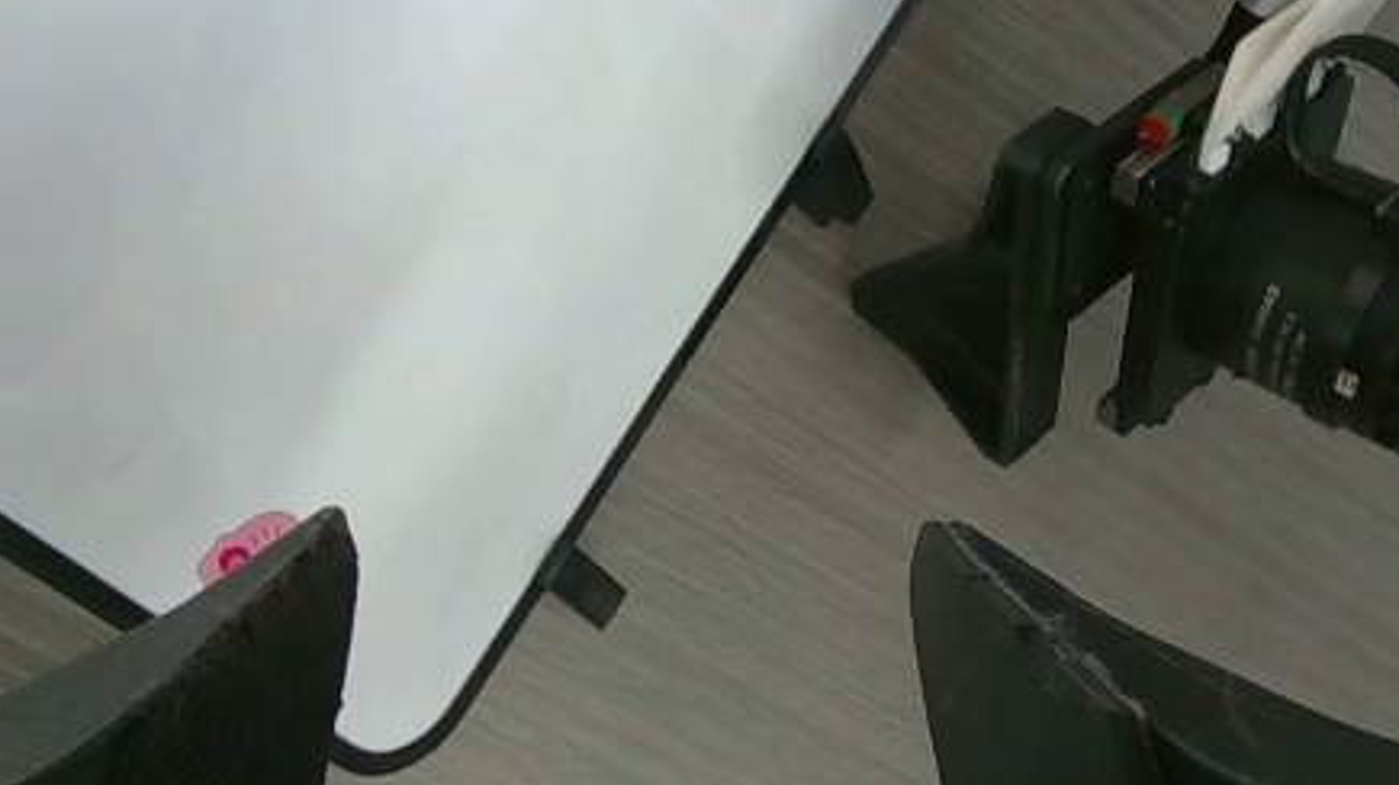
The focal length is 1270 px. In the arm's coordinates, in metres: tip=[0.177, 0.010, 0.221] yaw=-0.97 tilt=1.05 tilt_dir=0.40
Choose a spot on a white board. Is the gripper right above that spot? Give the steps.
White board: at (194, 194)
Spot straight below the gripper: (443, 556)
Offset right in the picture ≈ -0.055 m
Offset up in the picture ≈ 0.062 m
Picture right, in the arm's axes = (cos(yaw), sin(yaw)) = (cos(-0.97), sin(-0.97)) = (0.565, -0.825)
Picture up, in the arm's axes = (-sin(yaw), cos(yaw)) = (0.825, 0.565)
Move = offset right * picture right + offset up * picture up = -0.055 * (0.565, -0.825) + 0.062 * (0.825, 0.565) = (0.020, 0.080) m
Target = tip + move = (0.177, 0.010) + (0.020, 0.080) = (0.197, 0.090) m
Distance to move = sqrt(0.020^2 + 0.080^2) = 0.082 m
Lined up (within 0.02 m)? 0.082 >= 0.02, so no
